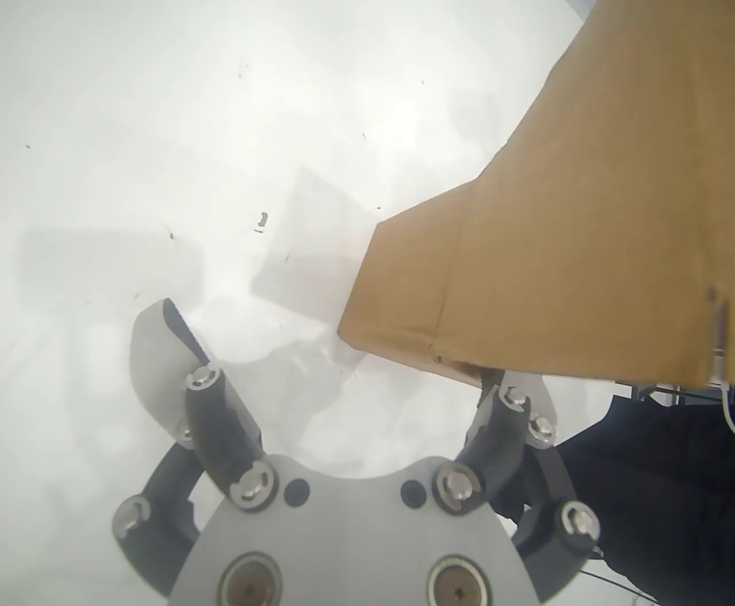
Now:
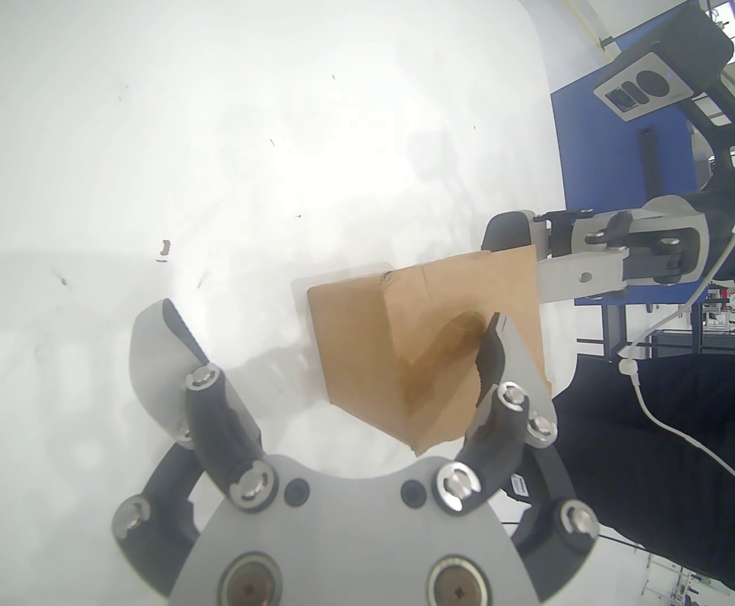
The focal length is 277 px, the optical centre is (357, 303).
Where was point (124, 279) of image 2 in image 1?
[224, 242]
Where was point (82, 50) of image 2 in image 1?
[210, 25]
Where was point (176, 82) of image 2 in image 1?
[289, 69]
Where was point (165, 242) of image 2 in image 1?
[263, 214]
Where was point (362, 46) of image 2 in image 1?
[449, 58]
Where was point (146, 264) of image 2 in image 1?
[244, 232]
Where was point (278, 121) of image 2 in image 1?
[370, 118]
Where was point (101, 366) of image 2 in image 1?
[193, 319]
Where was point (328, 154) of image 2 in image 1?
[410, 154]
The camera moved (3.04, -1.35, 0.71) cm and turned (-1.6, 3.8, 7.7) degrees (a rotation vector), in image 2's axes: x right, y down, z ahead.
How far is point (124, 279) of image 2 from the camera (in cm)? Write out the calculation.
Same point in image 1: (224, 242)
Lens distortion: too large to triangulate
Estimated depth ≈ 12.6 cm
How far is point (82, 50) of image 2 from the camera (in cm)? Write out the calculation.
Same point in image 1: (210, 25)
Lens distortion: too large to triangulate
Estimated depth ≈ 11.6 cm
